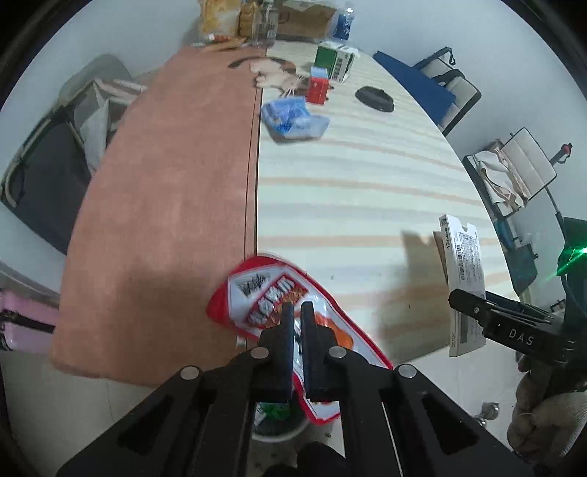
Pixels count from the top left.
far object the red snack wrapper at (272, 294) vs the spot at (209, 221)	the spot at (209, 221)
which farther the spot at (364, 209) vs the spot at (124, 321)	the spot at (364, 209)
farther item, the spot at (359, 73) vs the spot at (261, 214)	the spot at (359, 73)
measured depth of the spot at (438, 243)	24.4 cm
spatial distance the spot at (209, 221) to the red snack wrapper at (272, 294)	10.3 cm
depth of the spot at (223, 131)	28.2 cm
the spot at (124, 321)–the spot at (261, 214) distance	17.5 cm
